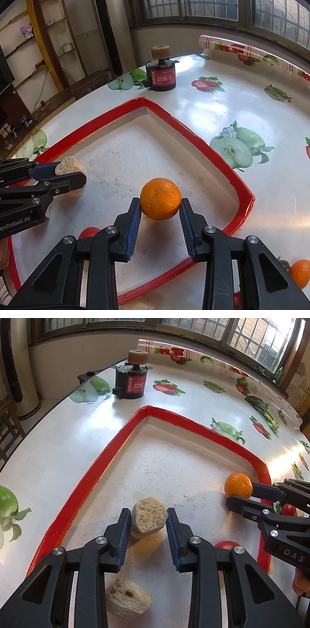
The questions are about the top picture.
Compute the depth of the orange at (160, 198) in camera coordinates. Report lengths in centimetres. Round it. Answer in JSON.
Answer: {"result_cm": 10}
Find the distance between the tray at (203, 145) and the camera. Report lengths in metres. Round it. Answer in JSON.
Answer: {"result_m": 0.14}
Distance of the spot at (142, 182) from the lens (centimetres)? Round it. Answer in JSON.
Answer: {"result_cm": 16}
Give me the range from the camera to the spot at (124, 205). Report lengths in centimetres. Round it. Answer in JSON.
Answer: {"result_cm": 14}
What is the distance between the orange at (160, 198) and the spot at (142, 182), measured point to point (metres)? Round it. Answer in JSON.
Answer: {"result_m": 0.05}
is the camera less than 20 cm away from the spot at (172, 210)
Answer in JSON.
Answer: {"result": true}
